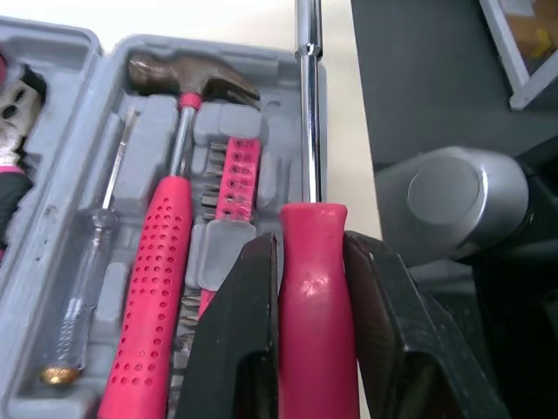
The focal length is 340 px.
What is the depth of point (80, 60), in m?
0.19
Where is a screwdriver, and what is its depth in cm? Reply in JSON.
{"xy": [318, 384], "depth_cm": 7.4}
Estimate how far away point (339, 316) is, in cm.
8.0
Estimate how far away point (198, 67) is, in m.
0.19
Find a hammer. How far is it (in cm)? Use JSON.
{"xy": [134, 394], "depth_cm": 12.1}
